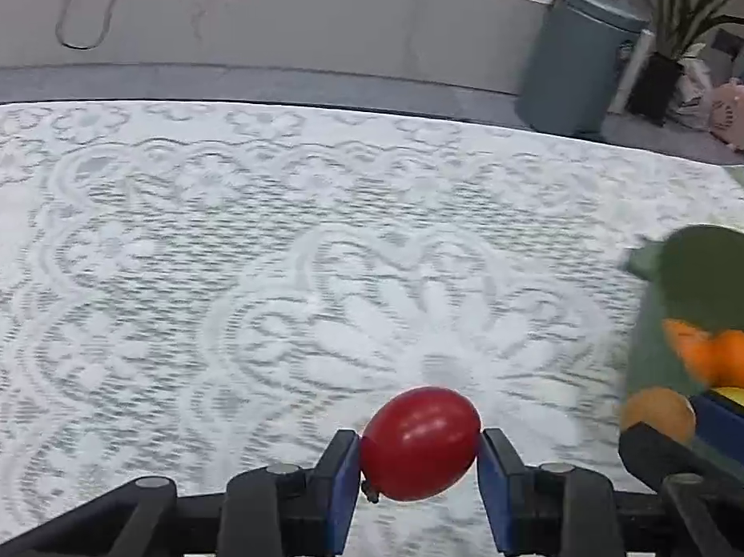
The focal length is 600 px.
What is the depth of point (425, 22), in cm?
145.2
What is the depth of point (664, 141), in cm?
181.0
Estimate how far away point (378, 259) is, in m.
0.36
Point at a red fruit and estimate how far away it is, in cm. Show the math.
Location: (420, 445)
Edge pixels: (374, 489), (465, 399)
Apparent size = sqrt((465 - 374)**2 + (489 - 399)**2) = 128 px
Physical size ~ 3.3 cm
Distance = focal length * physical size / apparent size = 600 * 3.3 / 128 = 15.5 cm
